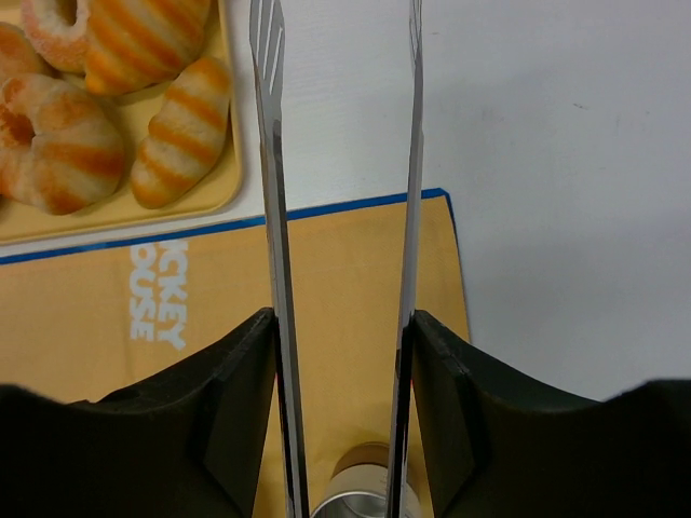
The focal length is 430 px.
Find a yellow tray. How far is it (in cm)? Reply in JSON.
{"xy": [23, 221], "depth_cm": 38.7}
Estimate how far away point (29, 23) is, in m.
0.34
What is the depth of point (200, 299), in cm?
35.9
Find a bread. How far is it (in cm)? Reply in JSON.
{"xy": [180, 148], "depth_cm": 32.0}
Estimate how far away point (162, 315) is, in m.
0.36
